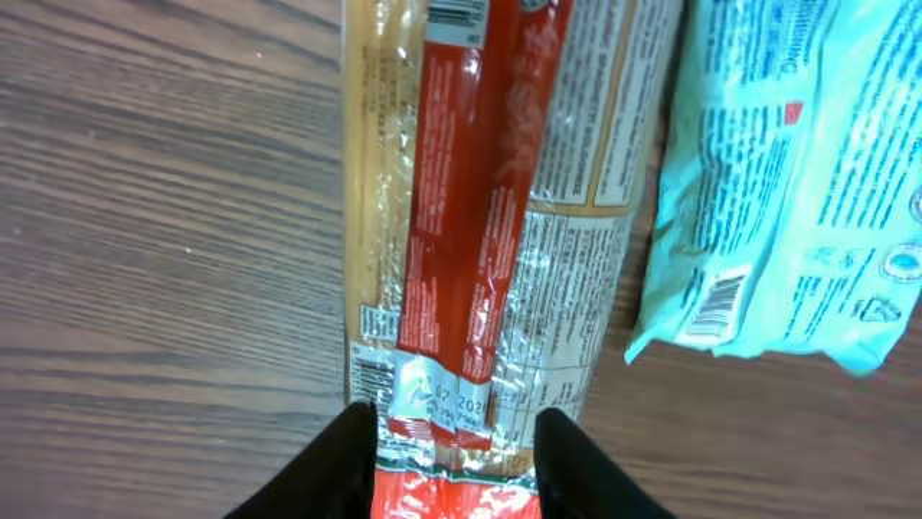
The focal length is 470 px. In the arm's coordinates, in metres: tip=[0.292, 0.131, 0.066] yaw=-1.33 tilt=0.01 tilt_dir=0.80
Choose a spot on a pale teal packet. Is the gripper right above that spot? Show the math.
Pale teal packet: pixel (793, 159)
Where the gripper would land: (457, 341)
Error right in the image: about 0.086 m
Error up in the image: about 0.045 m
Image right, in the arm's axes = (cos(yaw), sin(yaw)) = (cos(-1.33), sin(-1.33)) = (0.238, -0.971)
Image up, in the arm's axes = (-sin(yaw), cos(yaw)) = (0.971, 0.238)
Move = error right * image right + error up * image up = 0.086 * (0.238, -0.971) + 0.045 * (0.971, 0.238) = (0.064, -0.073) m
New position = tip + move = (0.292, 0.131) + (0.064, -0.073) = (0.356, 0.058) m
Distance to move = sqrt(0.064^2 + (-0.073)^2) = 0.097 m
Lined up (within 0.02 m)? 0.097 >= 0.02, so no
